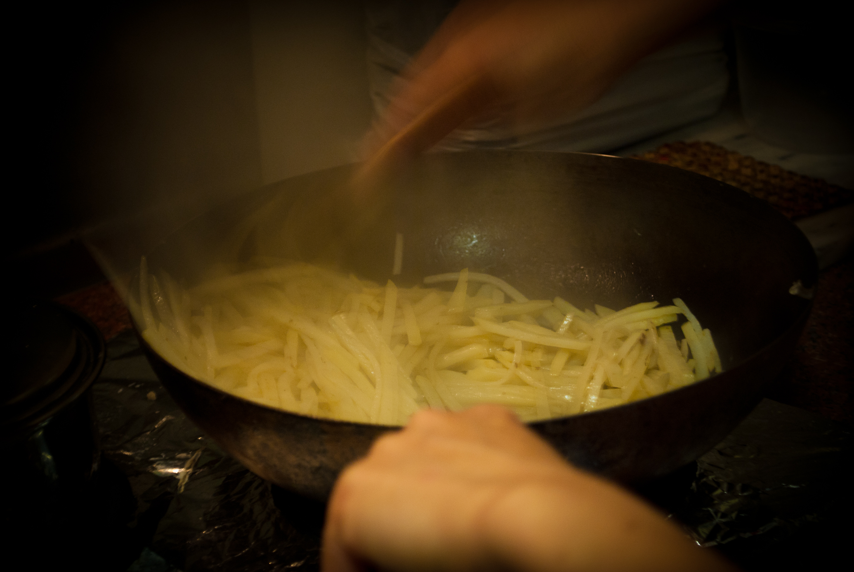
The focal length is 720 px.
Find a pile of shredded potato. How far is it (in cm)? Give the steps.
Pixel: (416, 346)
Edge pixels: (142, 325), (719, 363)
Apparent span = sqrt((719 - 142)**2 + (363 - 325)**2) = 578 px
Real span ~ 30.7 cm
Depth = focal length * real span / apparent span = 720 * 30.7 / 578 = 38.2 cm
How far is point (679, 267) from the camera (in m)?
0.42
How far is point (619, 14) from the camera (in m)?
0.34
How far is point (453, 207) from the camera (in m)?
0.48
